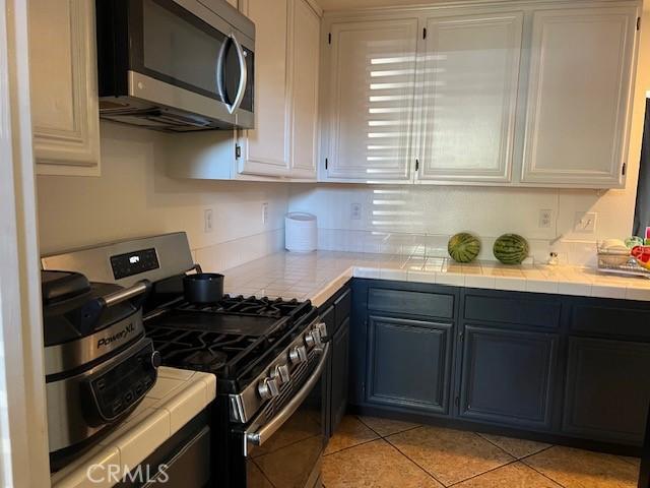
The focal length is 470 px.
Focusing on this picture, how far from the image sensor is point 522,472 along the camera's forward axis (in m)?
2.21

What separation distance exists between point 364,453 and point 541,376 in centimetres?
96

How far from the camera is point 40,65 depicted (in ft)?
2.88

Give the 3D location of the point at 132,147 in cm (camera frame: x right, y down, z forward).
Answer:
(-67, -33, 164)

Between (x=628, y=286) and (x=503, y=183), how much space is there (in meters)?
0.79

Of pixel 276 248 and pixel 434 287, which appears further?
pixel 276 248

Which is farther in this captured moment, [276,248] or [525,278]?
[276,248]

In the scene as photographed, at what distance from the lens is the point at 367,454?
7.62 ft

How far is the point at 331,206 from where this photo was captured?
3154 mm

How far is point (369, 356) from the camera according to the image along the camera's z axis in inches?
101

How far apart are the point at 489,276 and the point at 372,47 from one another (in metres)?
1.44

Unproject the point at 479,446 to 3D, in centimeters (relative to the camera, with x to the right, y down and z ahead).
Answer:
(79, 103, 241)

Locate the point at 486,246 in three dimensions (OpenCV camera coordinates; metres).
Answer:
(0.98, 0.02, 2.88)

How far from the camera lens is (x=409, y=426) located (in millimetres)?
2584

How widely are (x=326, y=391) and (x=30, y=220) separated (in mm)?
1730

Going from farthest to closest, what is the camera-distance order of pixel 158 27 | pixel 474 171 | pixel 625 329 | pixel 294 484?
pixel 474 171 > pixel 625 329 > pixel 294 484 > pixel 158 27

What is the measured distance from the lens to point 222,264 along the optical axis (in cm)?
228

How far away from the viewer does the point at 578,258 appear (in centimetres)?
277

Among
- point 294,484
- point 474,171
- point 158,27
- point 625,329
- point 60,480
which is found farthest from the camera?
point 474,171

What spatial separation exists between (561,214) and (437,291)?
983 mm

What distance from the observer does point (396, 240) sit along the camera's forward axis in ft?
9.97

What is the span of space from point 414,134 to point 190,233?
1401 millimetres

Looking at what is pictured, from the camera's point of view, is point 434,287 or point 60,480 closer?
point 60,480
